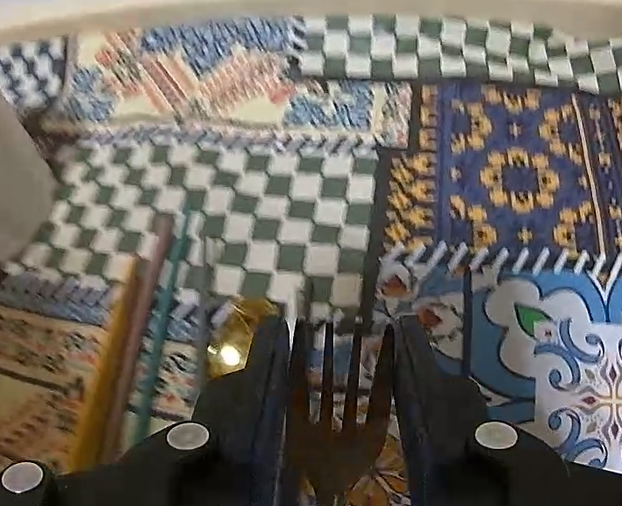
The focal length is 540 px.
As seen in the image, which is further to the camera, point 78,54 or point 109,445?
point 78,54

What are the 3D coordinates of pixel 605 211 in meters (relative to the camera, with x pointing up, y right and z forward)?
(0.019, 0.152, 0.249)

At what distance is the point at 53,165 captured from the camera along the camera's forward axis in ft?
1.041

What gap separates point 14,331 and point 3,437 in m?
0.059

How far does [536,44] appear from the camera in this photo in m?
0.306

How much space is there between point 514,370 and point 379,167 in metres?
0.127

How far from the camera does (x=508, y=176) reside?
0.269m

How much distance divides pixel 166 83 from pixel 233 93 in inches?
1.97

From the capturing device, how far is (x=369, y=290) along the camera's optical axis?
0.245m

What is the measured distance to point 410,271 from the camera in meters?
0.247

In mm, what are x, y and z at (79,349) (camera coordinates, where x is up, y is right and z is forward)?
(-49, -114, 248)

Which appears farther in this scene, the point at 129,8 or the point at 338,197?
the point at 129,8

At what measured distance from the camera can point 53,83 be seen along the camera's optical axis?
0.361 meters

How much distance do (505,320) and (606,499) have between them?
0.550 feet

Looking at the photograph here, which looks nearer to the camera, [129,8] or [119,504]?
[119,504]

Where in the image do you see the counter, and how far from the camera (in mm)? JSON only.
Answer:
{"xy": [524, 165], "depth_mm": 271}

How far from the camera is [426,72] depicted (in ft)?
1.017

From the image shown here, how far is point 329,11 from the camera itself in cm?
32.1

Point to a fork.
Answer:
(339, 464)
